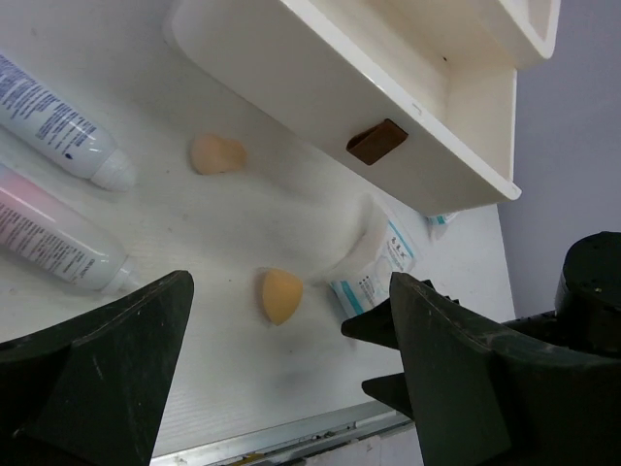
In a swap of the blue-printed tube @ x=53, y=120 and the paler sponge @ x=215, y=154, is the blue-printed tube @ x=53, y=120's trip across the image toward the left or right? -> right
If the blue-printed tube @ x=53, y=120 and the paler sponge @ x=215, y=154 exchange spots in this image, where does the paler sponge @ x=215, y=154 sit relative to the blue-printed tube @ x=53, y=120, right or left? -> left
Reading the photo row by row from the top, which of the pink tube @ x=58, y=238 or the paler sponge @ x=215, y=154 would you reach first? -> the paler sponge
If this photo were flipped horizontally, left to right, would the tan sponge @ x=279, y=294 be on the right or left side of the pink tube @ x=58, y=238? -> left
If this photo were rotated 180 degrees, which would then sit nearer the top edge, the tan sponge @ x=279, y=294 or the blue-printed tube @ x=53, y=120? -> the tan sponge
